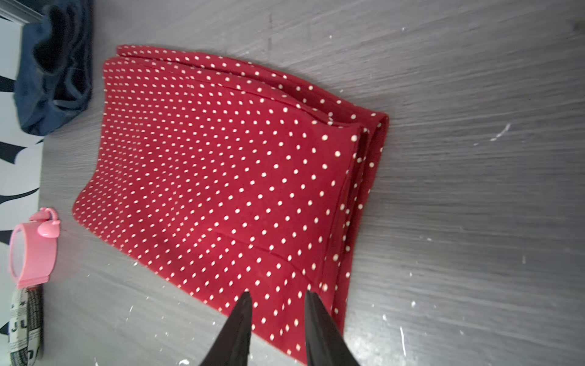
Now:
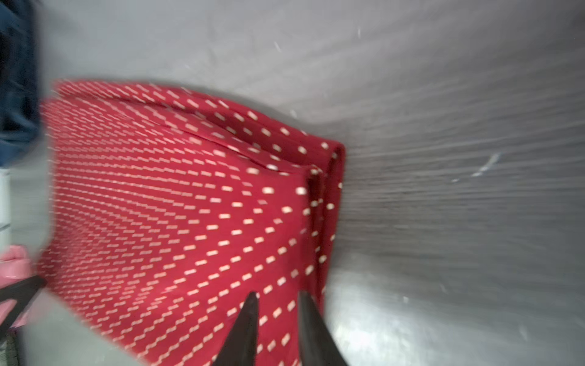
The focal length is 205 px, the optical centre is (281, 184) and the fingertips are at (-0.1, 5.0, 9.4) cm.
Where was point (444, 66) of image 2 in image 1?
[472, 57]
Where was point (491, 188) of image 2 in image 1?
[503, 149]
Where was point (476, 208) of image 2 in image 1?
[490, 165]
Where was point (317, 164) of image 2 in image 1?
[367, 126]
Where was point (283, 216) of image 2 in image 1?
[333, 160]
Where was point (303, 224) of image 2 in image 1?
[349, 165]
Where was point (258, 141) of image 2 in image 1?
[317, 106]
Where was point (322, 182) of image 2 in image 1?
[368, 143]
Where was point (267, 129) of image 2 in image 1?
[325, 99]
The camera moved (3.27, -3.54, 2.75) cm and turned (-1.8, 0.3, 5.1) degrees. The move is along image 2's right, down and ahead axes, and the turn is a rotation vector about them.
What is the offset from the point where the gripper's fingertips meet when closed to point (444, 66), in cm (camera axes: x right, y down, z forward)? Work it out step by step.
Same point in image 1: (472, 57)
Lens distortion: small, but non-square pixels can throw off triangulation
Depth ≈ 9.9 cm
Right of the camera ≈ 7.9 cm
Down from the camera ≈ -5.3 cm
Offset = (right, down, depth) - fingertips = (7.9, -5.3, 9.9) - (-0.1, 5.0, 9.4) = (8.0, -10.3, 0.5) cm
Between the fingers? no
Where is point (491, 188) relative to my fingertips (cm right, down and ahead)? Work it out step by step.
Same point in image 1: (503, 149)
Lens distortion: small
With the camera's turn undone = (503, 149) rotated by (1.8, -0.3, -5.1) degrees = (498, 123)
Shift in y = 123 - 188 = -65 px
Pixels from centre = 123 - 184 = -61 px
Depth = (focal length · move down - pixels from centre · move ahead) / shift = (205 · (-3.54) - (-61) · 2.75) / (-65) = (-725.7 - (-167.75)) / (-65) = -557.95 / (-65) = 8.6 cm
Right of the camera = (x - centre x) · depth / focal length = (491 - 281) · 8.6 / 205 = 8.8 cm
Down from the camera = (y - centre y) · depth / focal length = (188 - 184) · 8.6 / 205 = 0.2 cm
Offset = (right, down, depth) - fingertips = (8.8, 0.2, 8.6) - (-0.1, 5.0, 9.4) = (8.9, -4.8, -0.8) cm
Between the fingers? no
